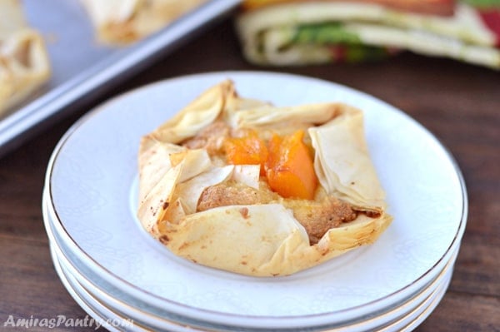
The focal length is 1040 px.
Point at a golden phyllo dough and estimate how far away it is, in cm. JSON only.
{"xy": [261, 183], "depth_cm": 44.9}
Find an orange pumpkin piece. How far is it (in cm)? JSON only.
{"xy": [291, 167], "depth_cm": 45.1}
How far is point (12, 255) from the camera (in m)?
0.474
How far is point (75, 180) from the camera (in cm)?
46.3
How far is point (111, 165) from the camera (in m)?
0.485
